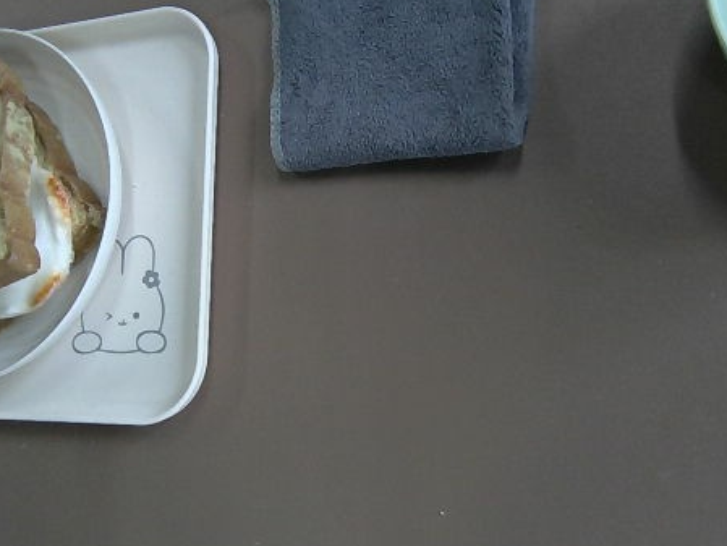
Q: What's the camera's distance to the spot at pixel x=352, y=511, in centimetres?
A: 34.7 centimetres.
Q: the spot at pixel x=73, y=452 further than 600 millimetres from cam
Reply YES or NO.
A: NO.
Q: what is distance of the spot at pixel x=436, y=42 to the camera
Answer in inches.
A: 13.9 inches.
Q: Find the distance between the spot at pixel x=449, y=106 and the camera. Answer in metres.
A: 0.343 metres.
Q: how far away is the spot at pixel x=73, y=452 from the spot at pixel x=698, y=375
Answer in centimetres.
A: 31.5 centimetres.
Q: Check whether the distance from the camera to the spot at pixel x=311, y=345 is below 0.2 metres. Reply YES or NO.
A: NO.
